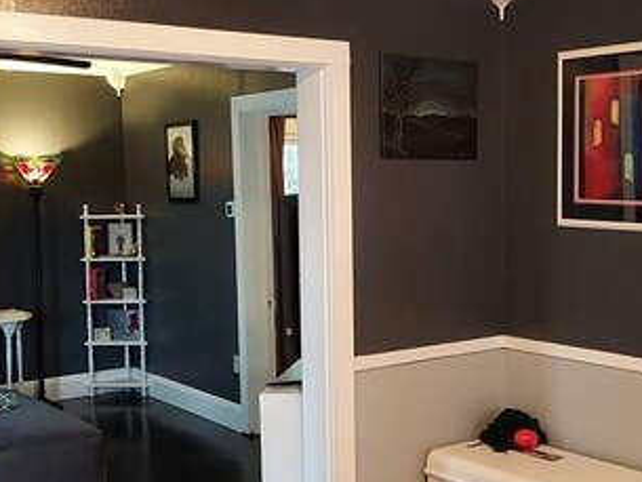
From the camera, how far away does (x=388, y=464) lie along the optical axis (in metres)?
3.93

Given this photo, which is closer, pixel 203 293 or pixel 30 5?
pixel 30 5

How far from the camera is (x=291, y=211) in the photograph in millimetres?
6070

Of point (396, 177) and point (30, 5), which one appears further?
point (396, 177)

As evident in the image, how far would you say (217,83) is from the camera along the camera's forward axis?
6256mm

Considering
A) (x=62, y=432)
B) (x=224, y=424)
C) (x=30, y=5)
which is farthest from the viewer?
(x=224, y=424)

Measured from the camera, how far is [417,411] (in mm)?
4000

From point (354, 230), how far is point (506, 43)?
1.10m

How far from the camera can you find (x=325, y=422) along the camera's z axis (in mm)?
3812

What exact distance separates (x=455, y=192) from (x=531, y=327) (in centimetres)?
66

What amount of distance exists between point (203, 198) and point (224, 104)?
70 cm

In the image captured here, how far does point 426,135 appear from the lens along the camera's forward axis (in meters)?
3.98

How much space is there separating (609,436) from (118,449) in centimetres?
316

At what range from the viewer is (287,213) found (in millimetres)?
6063

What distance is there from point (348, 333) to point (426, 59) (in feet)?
3.75

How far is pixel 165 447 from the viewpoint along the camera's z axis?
5.88 metres

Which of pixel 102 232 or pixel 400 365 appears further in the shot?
pixel 102 232

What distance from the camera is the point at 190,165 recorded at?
6.66 m

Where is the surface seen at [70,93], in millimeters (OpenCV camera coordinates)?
(-1810, -1066, 7350)

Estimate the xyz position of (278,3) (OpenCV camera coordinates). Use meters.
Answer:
(-0.15, -0.85, 3.59)

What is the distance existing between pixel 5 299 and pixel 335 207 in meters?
4.09

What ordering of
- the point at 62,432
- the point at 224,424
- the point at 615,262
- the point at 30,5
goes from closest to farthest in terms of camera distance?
the point at 30,5 → the point at 615,262 → the point at 62,432 → the point at 224,424

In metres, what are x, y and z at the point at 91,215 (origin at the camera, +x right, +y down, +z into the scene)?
(-1.66, -0.18, 7.32)
